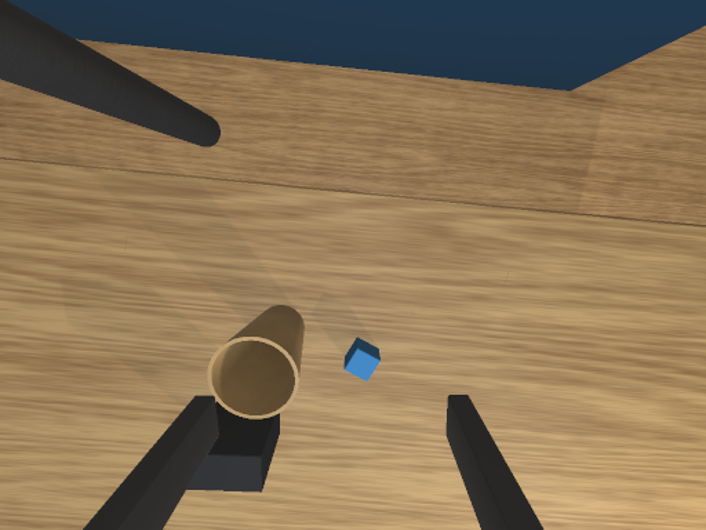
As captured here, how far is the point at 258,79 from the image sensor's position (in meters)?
0.888

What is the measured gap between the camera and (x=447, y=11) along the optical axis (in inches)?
22.97

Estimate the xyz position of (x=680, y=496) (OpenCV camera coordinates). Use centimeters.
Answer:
(39.1, 27.6, 37.5)

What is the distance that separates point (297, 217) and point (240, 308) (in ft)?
0.366

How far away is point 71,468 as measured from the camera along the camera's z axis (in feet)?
1.199

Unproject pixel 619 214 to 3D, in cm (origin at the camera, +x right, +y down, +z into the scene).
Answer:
(82.3, -15.5, 97.0)

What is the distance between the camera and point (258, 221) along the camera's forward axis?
30.5cm

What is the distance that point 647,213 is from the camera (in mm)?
970

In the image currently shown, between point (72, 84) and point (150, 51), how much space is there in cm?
56.6

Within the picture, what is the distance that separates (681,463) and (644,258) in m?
0.258

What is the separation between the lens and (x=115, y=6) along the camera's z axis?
0.675 meters

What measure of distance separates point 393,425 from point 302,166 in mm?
778

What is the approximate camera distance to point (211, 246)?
310 mm

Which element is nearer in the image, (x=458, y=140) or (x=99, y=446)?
(x=99, y=446)

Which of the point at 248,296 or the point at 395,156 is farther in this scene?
the point at 395,156

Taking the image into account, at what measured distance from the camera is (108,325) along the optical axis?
1.075ft

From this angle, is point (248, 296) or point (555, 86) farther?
point (555, 86)
